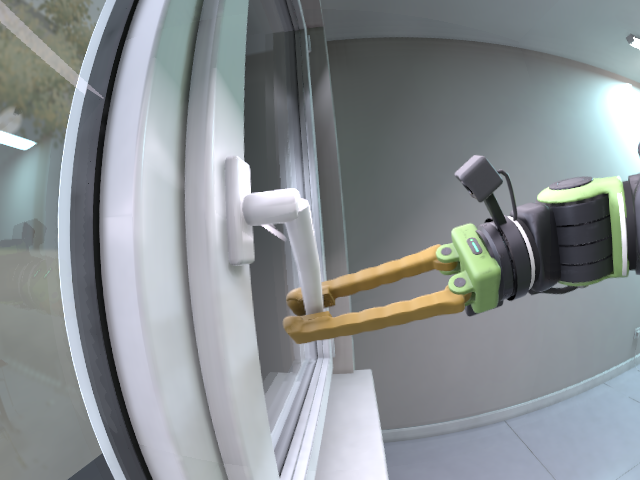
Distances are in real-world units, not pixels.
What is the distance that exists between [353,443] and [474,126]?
5.698 ft

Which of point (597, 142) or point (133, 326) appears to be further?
point (597, 142)

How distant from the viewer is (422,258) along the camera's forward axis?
23.3 centimetres

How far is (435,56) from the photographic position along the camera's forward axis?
155.5cm

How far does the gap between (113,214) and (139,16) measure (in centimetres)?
13.5

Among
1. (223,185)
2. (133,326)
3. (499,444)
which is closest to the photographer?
(133,326)

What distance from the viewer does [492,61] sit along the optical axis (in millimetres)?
1513

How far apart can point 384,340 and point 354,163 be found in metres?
0.999

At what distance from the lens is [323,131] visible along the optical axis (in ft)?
3.021

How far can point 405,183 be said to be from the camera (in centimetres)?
155.6

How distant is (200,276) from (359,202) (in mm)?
1468

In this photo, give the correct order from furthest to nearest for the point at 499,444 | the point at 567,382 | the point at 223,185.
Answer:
1. the point at 567,382
2. the point at 499,444
3. the point at 223,185

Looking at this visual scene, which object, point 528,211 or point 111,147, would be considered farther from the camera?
point 528,211

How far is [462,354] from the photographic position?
4.892 feet

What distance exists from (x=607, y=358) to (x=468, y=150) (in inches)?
77.76

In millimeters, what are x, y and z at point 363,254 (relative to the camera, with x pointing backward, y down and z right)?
(-1568, 78, 234)

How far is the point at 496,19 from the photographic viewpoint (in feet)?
4.123

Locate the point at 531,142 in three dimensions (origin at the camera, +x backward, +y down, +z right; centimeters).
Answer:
(-147.7, -62.8, 136.2)

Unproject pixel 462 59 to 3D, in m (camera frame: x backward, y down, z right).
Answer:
(-1.535, -1.199, 0.947)

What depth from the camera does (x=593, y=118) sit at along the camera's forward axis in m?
1.413

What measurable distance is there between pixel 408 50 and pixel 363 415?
77.45 inches

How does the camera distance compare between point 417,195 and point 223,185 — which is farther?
point 417,195

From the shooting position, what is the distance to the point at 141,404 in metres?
0.118
